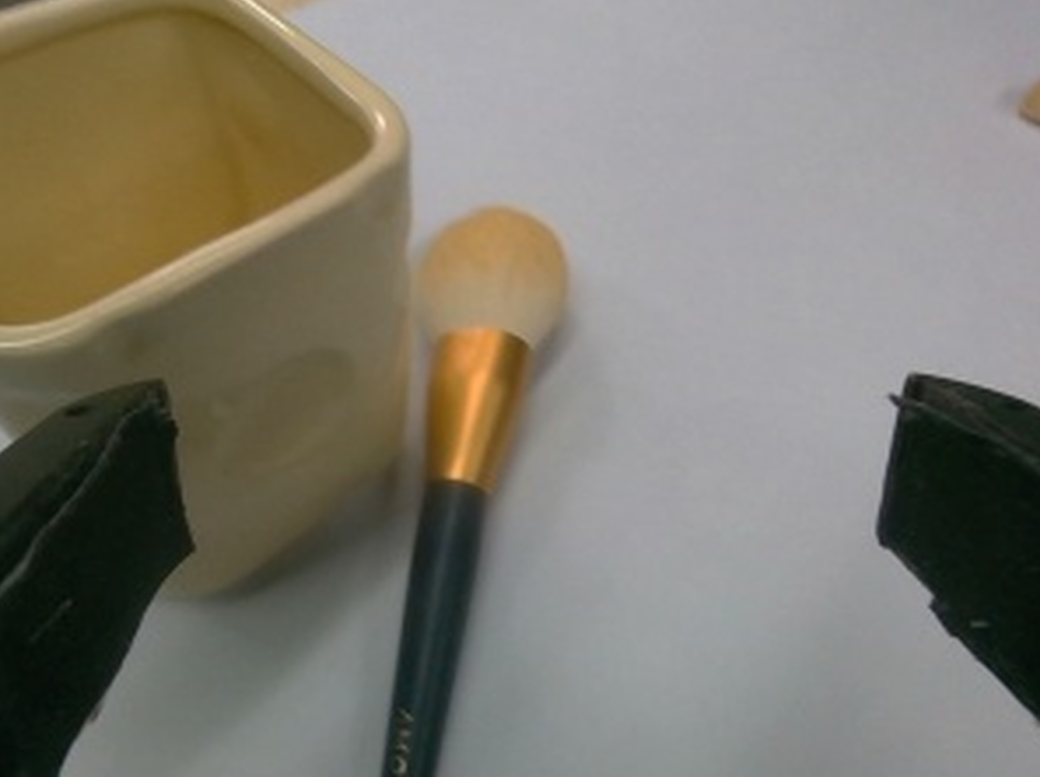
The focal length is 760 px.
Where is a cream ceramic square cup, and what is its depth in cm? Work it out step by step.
Pixel: (113, 166)
Edge pixels: (6, 16), (363, 483)
Span in the image = √((363 − 6)² + (483 − 16)²) = 588 px
Real span ≈ 12.7 cm
Depth = focal length × real span / span in the image = 760 × 12.7 / 588 = 16.4 cm
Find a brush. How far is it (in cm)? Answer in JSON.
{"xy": [495, 274], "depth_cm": 22.2}
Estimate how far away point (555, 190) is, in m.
0.285
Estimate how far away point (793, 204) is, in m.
0.288
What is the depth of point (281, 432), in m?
0.155
